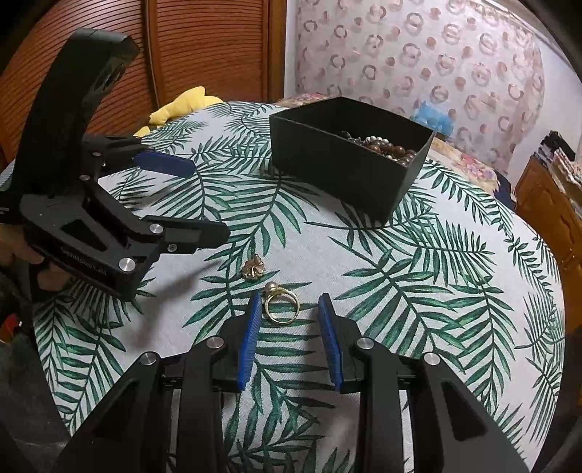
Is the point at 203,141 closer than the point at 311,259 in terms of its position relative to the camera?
No

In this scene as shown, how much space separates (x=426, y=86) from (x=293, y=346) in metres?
2.127

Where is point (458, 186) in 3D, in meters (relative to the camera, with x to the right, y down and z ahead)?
(0.213, -0.075, 0.218)

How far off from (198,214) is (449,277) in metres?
0.210

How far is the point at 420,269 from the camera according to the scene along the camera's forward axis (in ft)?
0.476

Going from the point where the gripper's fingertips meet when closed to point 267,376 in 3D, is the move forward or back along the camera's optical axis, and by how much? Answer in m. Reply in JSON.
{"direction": "back", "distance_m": 0.025}

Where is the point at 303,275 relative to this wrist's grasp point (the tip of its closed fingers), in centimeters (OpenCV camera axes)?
(0.8, -1.7, 1.4)

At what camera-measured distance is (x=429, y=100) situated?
52.32 inches

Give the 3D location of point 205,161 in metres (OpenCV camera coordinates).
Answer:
(-0.098, -0.098, 0.235)

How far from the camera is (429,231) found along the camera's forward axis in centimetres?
16.8

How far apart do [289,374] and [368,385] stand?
58mm

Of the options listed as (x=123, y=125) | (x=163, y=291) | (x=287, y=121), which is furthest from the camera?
(x=123, y=125)

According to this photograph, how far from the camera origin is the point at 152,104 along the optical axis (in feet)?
2.274

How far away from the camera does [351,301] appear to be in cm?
13.2

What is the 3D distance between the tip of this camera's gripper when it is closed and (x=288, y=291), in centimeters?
1.1

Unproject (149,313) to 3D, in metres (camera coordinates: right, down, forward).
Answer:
(-0.093, 0.045, 0.123)

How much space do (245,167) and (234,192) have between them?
4.3cm

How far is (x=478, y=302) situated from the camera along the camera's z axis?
0.124 m

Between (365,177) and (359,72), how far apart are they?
6.857 ft

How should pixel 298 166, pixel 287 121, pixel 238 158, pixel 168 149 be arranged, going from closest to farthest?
pixel 287 121
pixel 298 166
pixel 238 158
pixel 168 149

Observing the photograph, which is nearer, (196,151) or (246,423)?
(246,423)

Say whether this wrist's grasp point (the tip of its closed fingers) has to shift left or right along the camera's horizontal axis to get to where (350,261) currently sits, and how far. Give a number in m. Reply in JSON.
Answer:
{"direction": "right", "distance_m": 0.041}

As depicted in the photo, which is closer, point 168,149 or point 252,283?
point 252,283

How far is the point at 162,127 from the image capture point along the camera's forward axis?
1.065 ft

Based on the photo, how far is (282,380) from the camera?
0.103m

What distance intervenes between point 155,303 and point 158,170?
117 millimetres

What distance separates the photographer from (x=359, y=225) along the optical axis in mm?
170
